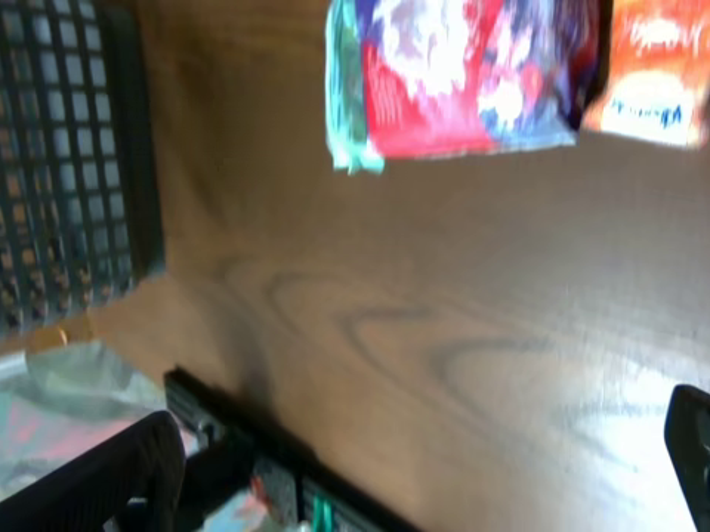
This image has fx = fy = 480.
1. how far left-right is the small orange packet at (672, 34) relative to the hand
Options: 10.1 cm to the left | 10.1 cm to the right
10.1 cm to the right
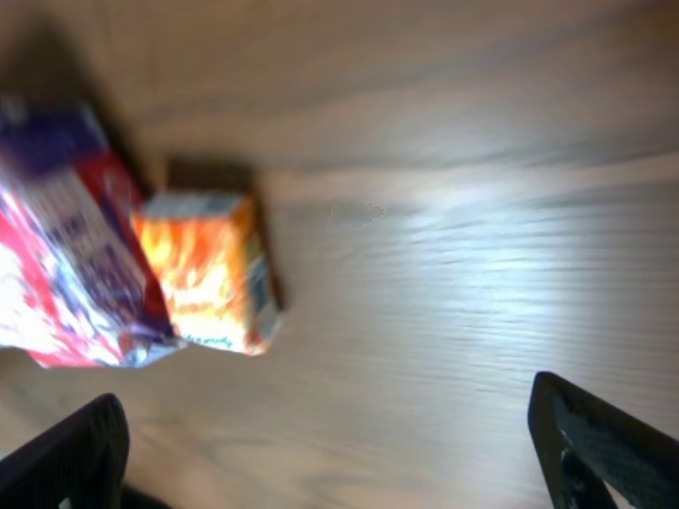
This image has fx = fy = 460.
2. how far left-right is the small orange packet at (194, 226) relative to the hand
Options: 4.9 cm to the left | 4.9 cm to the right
4.9 cm to the left
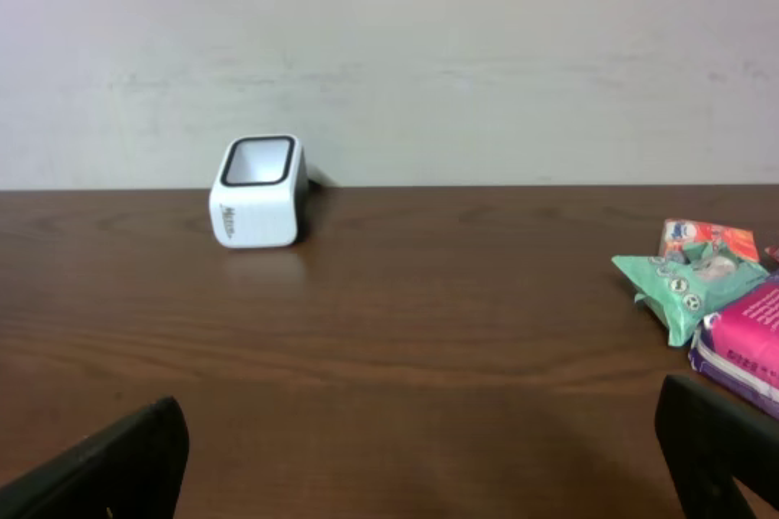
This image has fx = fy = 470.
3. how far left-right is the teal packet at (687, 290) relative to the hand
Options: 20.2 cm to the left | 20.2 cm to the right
20.2 cm to the right
